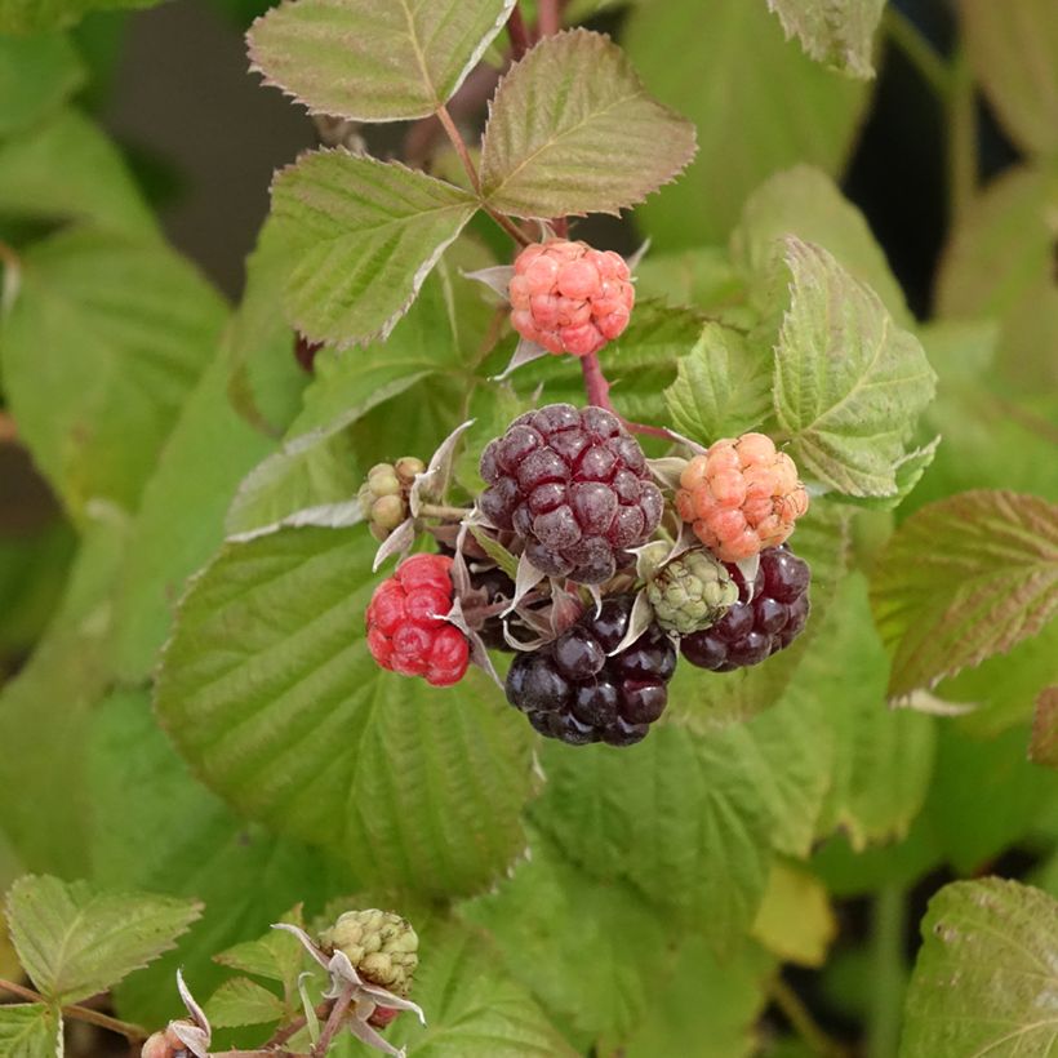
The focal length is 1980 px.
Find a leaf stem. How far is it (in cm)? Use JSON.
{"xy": [476, 178], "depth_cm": 19.2}
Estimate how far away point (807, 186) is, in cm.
25.2
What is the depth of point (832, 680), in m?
0.248
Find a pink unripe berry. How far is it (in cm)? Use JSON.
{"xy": [570, 297], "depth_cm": 17.6}
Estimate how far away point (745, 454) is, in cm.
16.9
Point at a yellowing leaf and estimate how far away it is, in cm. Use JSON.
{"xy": [577, 133], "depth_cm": 19.5}
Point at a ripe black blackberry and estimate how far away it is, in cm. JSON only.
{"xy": [570, 490], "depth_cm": 16.3}
